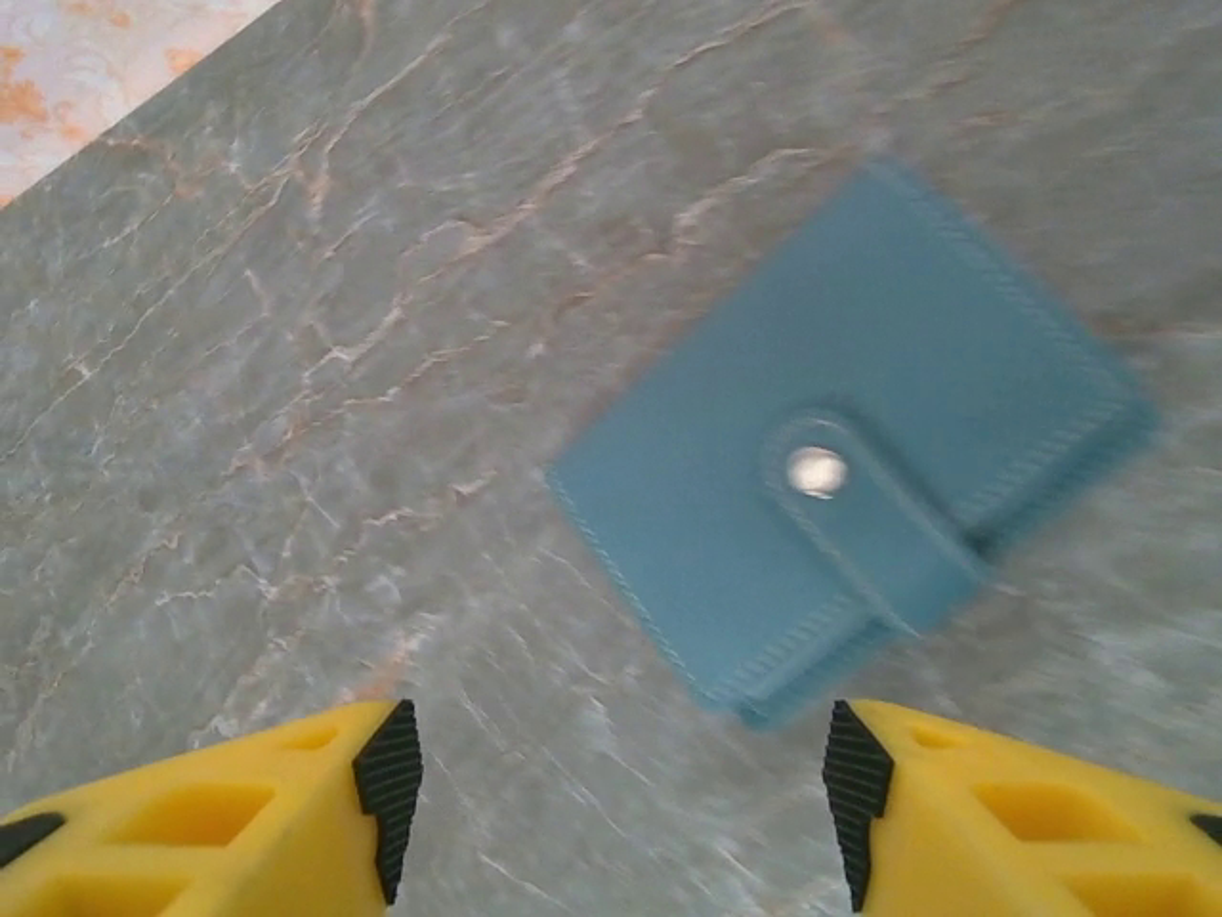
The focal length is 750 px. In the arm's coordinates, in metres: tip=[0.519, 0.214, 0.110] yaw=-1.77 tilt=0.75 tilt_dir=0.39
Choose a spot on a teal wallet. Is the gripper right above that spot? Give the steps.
Teal wallet: at (821, 472)
Spot straight below the gripper: (777, 664)
Error right in the image ≈ 0.012 m
Error up in the image ≈ 0.039 m
Image right, in the arm's axes = (cos(yaw), sin(yaw)) = (cos(-1.77), sin(-1.77)) = (-0.198, -0.980)
Image up, in the arm's axes = (-sin(yaw), cos(yaw)) = (0.980, -0.198)
Move = error right × image right + error up × image up = 0.012 × (-0.198, -0.980) + 0.039 × (0.980, -0.198) = (0.036, -0.019) m
Goal = tip + move = (0.519, 0.214) + (0.036, -0.019) = (0.555, 0.195) m
Length of the move = √(0.036² + (-0.019)²) = 0.041 m
Lined up (within 0.02 m)? 0.041 ≥ 0.02, so no
